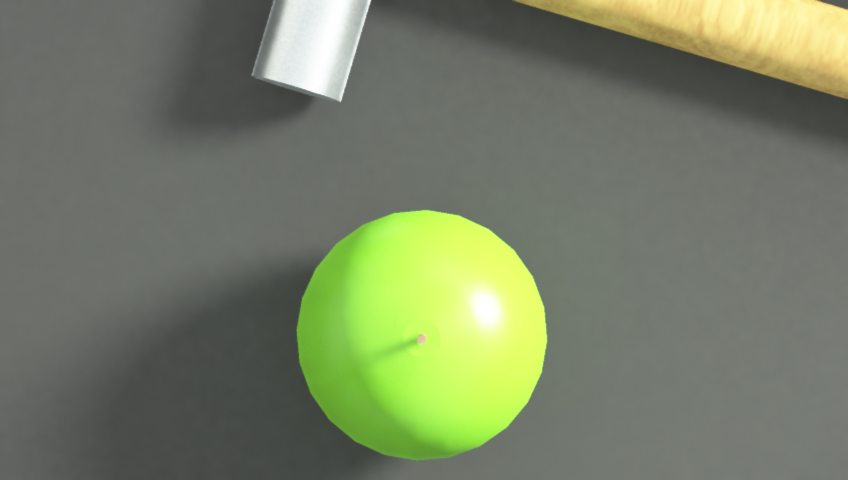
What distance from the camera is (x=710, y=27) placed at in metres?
0.749

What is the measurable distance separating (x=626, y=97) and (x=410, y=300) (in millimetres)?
108

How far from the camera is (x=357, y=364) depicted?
71.2 centimetres

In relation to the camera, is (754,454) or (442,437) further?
(754,454)

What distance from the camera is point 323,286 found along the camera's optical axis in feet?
2.372

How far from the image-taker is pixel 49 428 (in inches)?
30.39

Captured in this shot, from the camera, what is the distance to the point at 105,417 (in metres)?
0.772

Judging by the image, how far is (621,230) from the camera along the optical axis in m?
0.773

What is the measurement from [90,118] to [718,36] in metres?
0.186

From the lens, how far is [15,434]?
30.39 inches

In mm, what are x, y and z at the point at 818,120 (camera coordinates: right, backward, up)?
(117, -773, 35)

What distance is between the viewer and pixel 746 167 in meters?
0.773

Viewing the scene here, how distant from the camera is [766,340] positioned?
2.535 ft

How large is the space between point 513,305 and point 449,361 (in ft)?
0.082

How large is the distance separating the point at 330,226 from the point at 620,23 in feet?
0.342

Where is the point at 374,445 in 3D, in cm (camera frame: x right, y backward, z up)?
(-1.4, -72.9, -5.7)

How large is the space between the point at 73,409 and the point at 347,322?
106mm

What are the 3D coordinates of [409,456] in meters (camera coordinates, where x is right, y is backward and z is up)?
(-0.004, -0.731, -0.061)

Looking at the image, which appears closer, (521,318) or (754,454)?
(521,318)

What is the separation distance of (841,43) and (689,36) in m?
0.043
